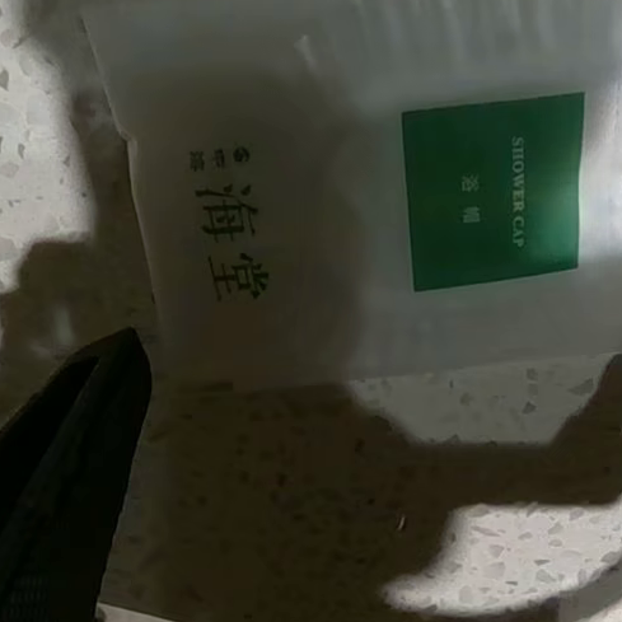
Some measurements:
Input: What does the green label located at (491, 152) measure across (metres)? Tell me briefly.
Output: The green label located at (491, 152): about 0.029 m.
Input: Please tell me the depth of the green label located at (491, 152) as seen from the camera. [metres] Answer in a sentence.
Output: I'd say 0.134 m.
